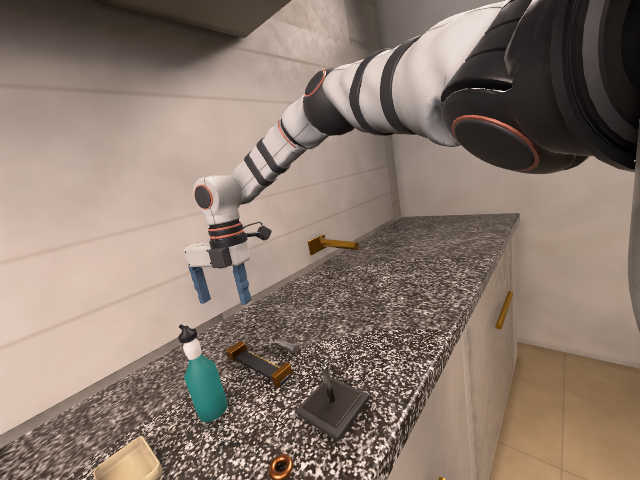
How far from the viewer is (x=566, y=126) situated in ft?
0.43

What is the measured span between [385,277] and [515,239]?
992 mm

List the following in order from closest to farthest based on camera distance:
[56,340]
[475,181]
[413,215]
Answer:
1. [56,340]
2. [475,181]
3. [413,215]

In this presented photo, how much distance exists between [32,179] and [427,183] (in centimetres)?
190.3

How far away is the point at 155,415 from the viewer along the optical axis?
578mm

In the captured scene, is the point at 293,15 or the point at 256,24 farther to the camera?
the point at 293,15

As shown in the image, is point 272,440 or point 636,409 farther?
point 636,409

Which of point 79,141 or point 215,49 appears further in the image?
point 215,49

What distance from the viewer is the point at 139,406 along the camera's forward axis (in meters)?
0.61

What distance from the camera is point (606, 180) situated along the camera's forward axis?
1.35 metres

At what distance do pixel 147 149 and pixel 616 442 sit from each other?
6.937 ft

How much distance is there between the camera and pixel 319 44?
4.392 feet

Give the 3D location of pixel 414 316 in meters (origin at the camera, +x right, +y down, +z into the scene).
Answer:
(0.254, 0.206, 0.748)

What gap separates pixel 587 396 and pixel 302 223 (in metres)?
1.67

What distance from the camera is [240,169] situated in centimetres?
51.9

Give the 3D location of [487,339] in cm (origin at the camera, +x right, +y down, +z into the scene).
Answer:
(61.4, 36.5, 102.0)

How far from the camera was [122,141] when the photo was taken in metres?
0.76

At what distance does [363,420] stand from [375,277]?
60.2 centimetres

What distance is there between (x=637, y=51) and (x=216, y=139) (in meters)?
1.01

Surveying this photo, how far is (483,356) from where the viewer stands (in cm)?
97.7

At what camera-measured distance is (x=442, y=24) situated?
0.699ft

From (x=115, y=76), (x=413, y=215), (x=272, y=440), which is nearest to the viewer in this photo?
(x=272, y=440)

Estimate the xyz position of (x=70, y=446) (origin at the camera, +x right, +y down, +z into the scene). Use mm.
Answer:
(-486, 402, 542)
